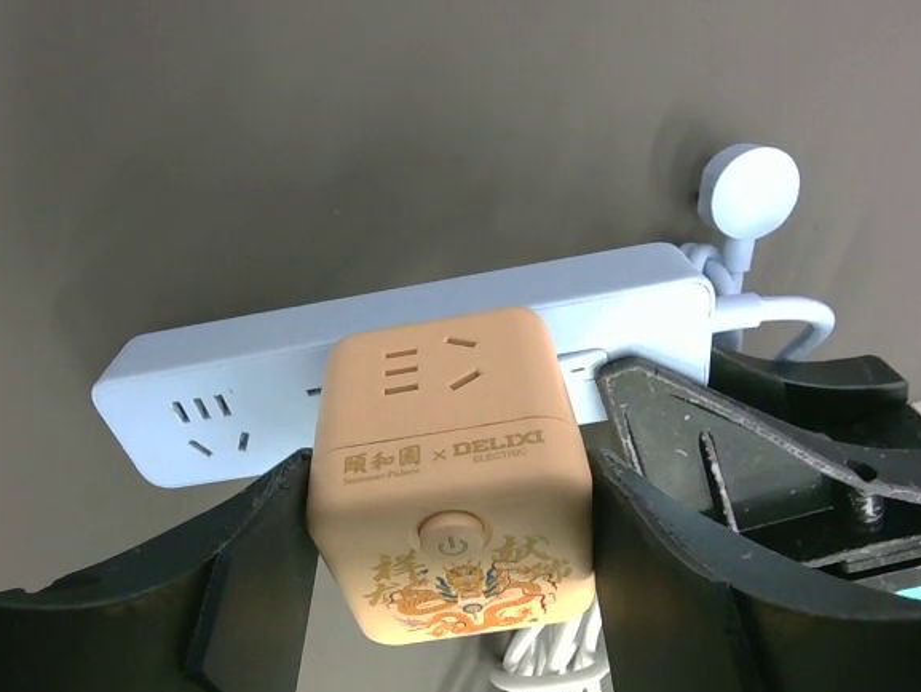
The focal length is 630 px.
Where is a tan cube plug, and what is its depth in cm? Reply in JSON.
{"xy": [450, 494], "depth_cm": 11.7}
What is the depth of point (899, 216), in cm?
33.1
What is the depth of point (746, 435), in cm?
16.5
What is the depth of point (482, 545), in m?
0.12
